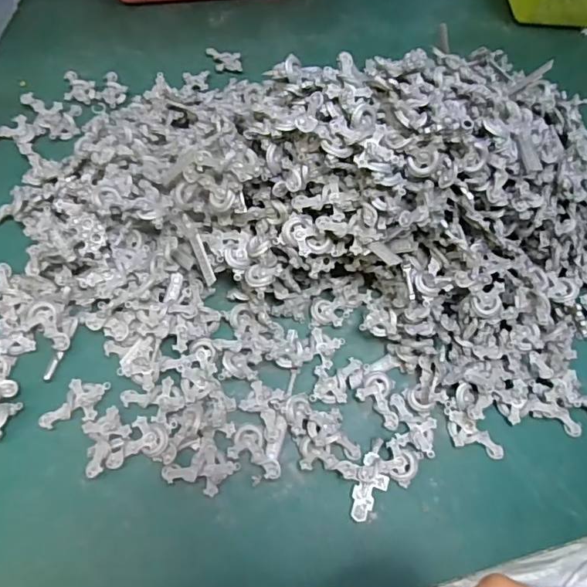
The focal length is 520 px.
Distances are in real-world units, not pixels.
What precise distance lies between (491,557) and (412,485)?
0.225 ft

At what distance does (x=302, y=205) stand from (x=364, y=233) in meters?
0.050

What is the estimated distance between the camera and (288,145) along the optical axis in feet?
1.220

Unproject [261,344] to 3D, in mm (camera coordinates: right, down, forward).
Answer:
(-25, 39, 408)

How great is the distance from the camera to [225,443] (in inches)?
15.01

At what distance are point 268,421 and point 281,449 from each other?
0.023 m

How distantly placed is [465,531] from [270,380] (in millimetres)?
176

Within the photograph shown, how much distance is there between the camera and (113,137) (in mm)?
448

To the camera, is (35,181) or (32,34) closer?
(35,181)

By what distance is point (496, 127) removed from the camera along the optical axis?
36.8cm

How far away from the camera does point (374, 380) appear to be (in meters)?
0.408

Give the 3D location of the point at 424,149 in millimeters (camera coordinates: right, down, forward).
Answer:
(90, -100, 352)

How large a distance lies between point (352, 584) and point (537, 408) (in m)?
0.188

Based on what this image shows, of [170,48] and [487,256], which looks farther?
[170,48]

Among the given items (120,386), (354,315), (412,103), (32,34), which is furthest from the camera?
(32,34)

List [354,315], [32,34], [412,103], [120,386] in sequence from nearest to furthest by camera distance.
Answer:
[412,103]
[120,386]
[354,315]
[32,34]

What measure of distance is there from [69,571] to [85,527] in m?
0.026

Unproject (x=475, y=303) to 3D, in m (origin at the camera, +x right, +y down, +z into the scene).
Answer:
(0.145, 0.008, 0.409)

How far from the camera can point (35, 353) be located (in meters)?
0.404

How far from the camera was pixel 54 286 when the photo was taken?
16.52 inches

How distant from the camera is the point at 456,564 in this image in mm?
360

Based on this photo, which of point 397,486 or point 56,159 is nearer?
point 397,486

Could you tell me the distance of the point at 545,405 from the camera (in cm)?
40.1
